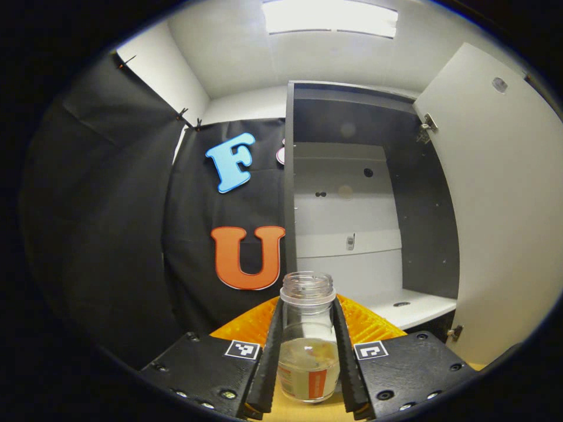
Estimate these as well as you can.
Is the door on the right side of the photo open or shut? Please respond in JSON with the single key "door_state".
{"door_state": "open"}
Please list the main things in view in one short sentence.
The view includes a clear jar held between gripper fingers, a blue letter F, an orange letter U, black fabric, a cabinet with its door, and a ceiling light.
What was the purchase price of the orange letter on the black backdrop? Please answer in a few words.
The photo cannot show that.
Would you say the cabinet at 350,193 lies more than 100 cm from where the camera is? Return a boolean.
false
